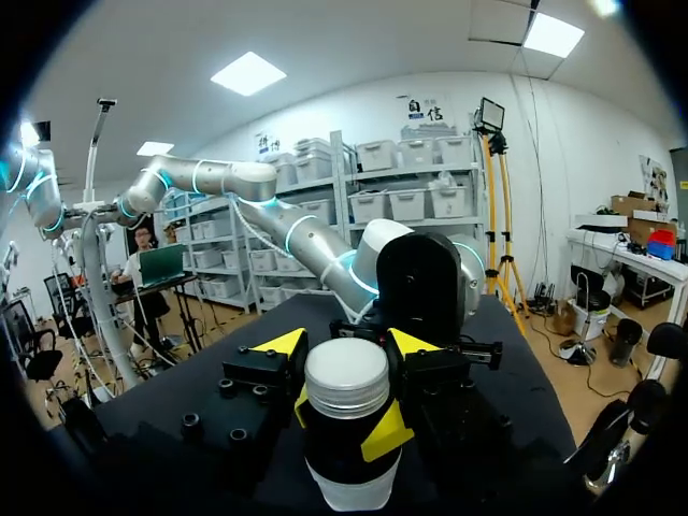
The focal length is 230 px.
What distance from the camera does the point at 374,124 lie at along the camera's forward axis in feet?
7.02

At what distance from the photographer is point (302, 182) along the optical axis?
1.95 meters

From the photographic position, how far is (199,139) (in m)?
2.82

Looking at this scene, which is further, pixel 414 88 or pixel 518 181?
pixel 414 88

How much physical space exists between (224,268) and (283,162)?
151.4 centimetres

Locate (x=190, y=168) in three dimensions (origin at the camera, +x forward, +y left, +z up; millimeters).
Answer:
(485, 440, 236)

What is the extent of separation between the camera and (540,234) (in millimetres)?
1668

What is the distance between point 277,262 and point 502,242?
7.109ft

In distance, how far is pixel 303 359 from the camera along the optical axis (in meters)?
0.10

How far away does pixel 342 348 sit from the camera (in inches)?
3.88

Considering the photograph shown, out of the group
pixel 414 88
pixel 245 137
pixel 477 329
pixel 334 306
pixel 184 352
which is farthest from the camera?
pixel 245 137

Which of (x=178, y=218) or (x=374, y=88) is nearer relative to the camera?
(x=374, y=88)

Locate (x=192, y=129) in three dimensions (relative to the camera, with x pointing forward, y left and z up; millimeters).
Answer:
(2452, 2370, 1879)

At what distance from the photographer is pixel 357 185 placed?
1986mm

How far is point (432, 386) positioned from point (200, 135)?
13.453 ft

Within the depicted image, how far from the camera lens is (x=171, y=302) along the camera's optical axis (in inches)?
115.14

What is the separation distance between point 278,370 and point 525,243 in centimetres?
244.7

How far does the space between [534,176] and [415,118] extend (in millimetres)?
1378

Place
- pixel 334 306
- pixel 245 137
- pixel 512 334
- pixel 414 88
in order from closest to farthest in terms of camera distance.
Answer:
pixel 512 334 → pixel 334 306 → pixel 414 88 → pixel 245 137

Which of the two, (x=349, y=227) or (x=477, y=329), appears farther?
(x=349, y=227)

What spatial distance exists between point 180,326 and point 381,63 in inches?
146.28

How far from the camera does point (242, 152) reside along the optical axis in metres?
2.81

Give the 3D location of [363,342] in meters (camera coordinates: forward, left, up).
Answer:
(0.102, -0.007, -0.043)
